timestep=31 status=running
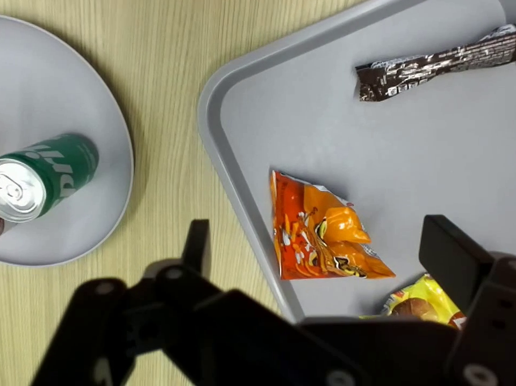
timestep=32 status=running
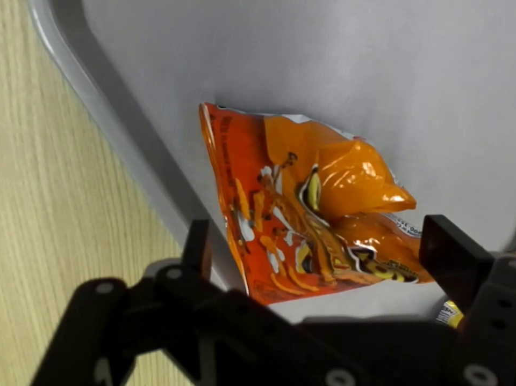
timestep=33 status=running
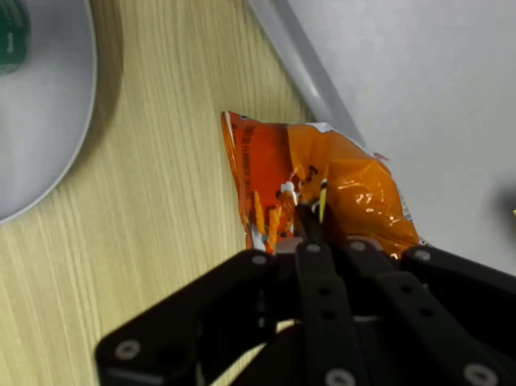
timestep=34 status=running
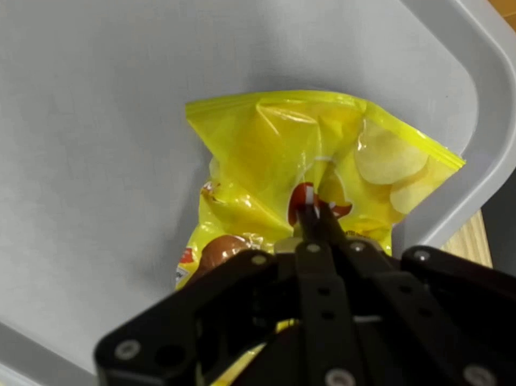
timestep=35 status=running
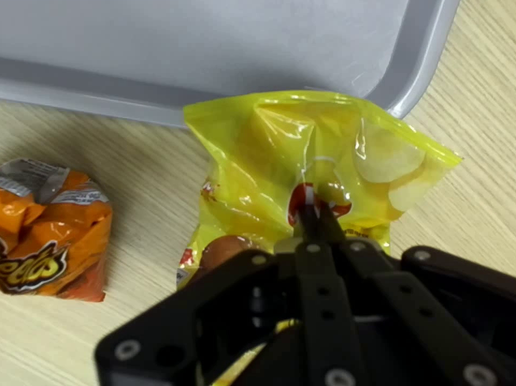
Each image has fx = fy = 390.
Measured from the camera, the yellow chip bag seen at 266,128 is 17 centimetres away.
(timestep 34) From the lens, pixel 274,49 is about 19 centimetres away.
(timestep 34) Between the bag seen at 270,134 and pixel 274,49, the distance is 5 centimetres.
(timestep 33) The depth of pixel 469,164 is 27 centimetres.
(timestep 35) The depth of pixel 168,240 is 27 centimetres.
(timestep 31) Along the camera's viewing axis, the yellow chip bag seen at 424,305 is 42 centimetres out.
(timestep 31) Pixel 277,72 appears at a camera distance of 37 centimetres.
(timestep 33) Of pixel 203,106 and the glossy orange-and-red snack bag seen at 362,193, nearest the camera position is the glossy orange-and-red snack bag seen at 362,193.
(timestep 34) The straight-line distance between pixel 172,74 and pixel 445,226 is 16 centimetres.
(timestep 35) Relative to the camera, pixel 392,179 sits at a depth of 16 centimetres.
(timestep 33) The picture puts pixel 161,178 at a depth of 27 centimetres.
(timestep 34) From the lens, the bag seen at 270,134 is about 17 centimetres away.
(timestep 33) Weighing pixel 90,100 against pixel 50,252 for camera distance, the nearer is pixel 90,100.
